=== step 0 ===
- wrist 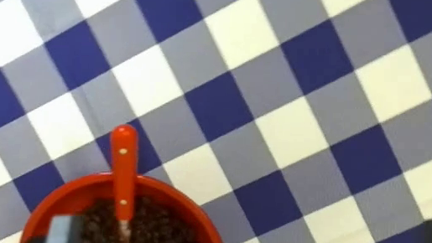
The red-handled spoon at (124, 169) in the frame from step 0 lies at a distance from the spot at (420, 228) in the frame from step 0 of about 9.6 inches.
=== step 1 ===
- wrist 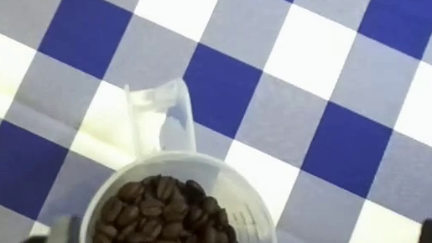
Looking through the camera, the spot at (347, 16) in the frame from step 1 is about 14.8 inches away.
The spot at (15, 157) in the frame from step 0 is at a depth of 19.5 inches.
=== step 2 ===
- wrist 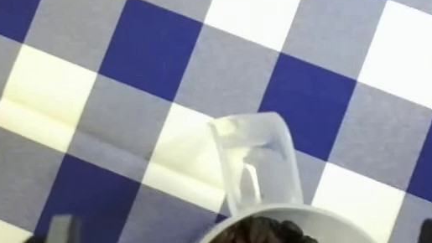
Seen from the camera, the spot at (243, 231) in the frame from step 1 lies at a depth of 11.4 inches.
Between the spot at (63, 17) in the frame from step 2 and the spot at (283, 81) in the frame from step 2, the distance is 4.5 inches.
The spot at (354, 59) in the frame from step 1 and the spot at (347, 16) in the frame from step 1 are 1.0 inches apart.
